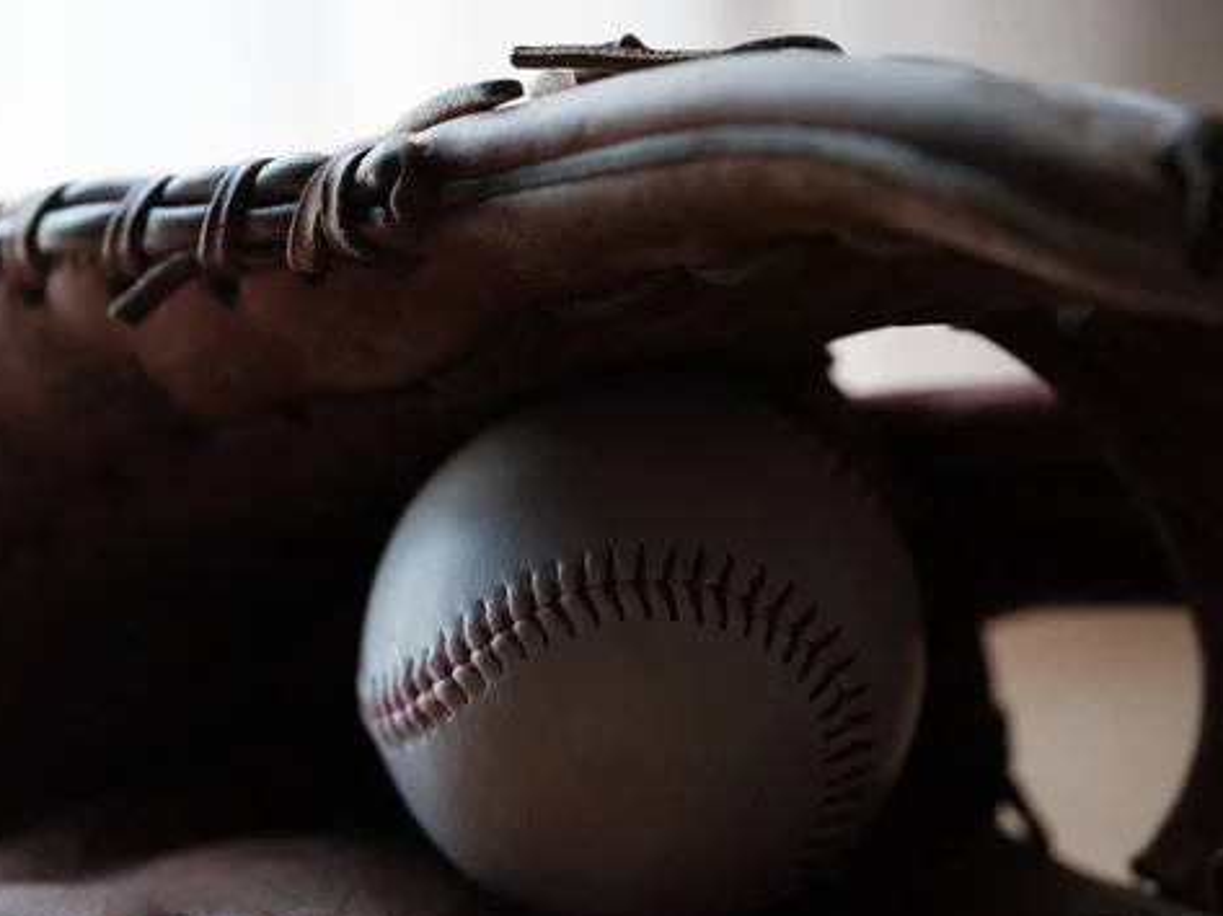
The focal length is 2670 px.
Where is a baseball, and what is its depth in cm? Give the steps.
Pixel: (642, 658)
Opposite edges: (363, 705), (916, 606)
Size in the image = sqrt((916 - 363)**2 + (705 - 606)**2) = 562 px
Actual size ~ 7.4 cm
Depth = focal length * actual size / size in the image = 2670 * 7.4 / 562 = 35.2 cm
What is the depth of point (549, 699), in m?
0.346
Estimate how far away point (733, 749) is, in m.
0.346
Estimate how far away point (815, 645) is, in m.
0.350
